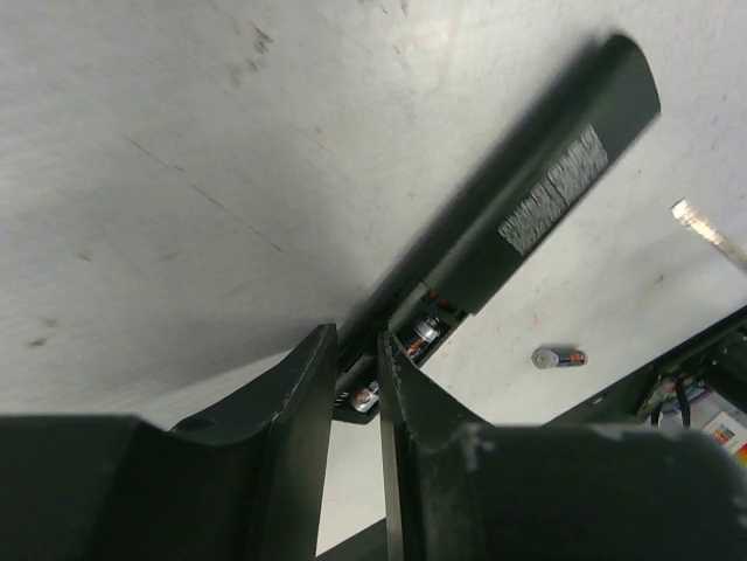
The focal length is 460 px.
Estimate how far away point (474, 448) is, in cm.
3.3
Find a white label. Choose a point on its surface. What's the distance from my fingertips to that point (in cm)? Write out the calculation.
Where the fingertips would meet: at (355, 338), depth ≈ 14.9 cm
White label: at (577, 168), depth ≈ 14.2 cm
Forward = object depth − fingertip depth = 14.2 − 14.9 = -0.7 cm
Right of the fingertips ≈ 6.9 cm
Down from the fingertips ≈ -5.4 cm
Straight-line distance = √(forward² + right² + down²) = √((-0.7)² + 6.9² + (-5.4)²) = 8.8 cm
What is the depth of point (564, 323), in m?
0.24
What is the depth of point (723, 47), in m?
0.17
